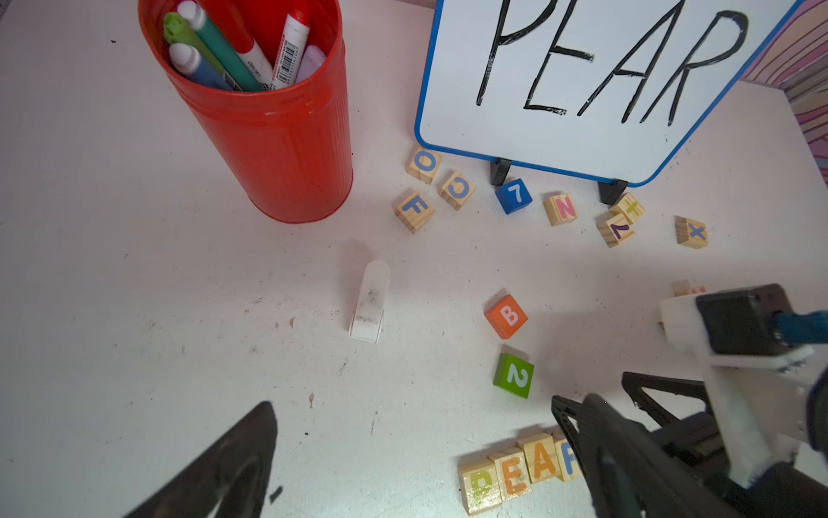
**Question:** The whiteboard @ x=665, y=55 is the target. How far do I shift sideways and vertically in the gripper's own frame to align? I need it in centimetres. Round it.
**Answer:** 23cm to the right and 12cm up

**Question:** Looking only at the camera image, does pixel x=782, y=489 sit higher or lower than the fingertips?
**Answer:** Lower

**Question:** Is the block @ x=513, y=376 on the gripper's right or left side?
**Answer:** Right

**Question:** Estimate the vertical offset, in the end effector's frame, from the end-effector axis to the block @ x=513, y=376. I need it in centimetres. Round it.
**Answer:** 13cm down

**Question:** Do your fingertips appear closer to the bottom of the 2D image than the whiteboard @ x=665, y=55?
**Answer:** Yep

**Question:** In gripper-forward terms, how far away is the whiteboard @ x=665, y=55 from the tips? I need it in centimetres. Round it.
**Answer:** 25cm

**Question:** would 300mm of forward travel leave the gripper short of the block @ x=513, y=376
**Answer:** Nope

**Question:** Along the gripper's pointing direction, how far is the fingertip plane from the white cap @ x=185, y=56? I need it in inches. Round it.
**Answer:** 5in

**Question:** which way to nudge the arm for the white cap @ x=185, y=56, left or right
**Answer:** Left

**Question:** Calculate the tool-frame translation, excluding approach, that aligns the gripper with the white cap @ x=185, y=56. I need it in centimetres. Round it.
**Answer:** 13cm to the left and 11cm up

